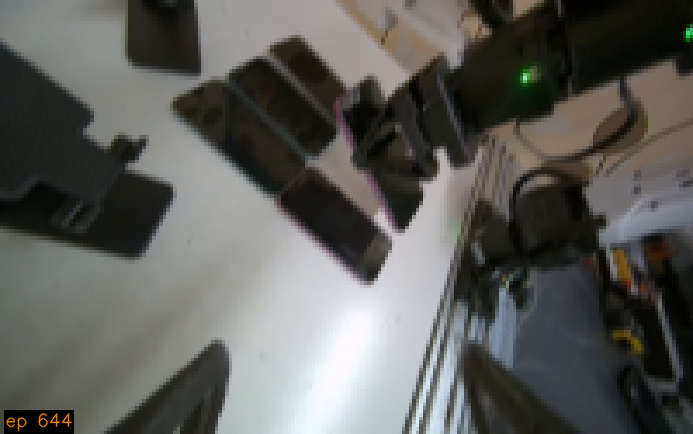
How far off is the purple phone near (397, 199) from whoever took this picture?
Depth: 0.265 metres.

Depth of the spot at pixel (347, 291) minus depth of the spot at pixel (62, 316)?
The spot at pixel (347, 291) is farther by 0.101 metres.

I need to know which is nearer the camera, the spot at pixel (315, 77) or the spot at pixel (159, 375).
The spot at pixel (159, 375) is nearer.

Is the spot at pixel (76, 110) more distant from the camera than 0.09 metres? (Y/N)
Y.

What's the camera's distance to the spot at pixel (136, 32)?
Depth: 0.276 metres.

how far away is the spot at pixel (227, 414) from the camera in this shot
Depth: 0.196 metres.

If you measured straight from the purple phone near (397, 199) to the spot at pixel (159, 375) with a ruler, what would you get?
It comes to 0.254 metres.

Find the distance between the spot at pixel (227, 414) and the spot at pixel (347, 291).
It's about 0.146 metres.

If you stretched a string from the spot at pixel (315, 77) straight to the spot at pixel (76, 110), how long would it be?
It comes to 0.287 metres.

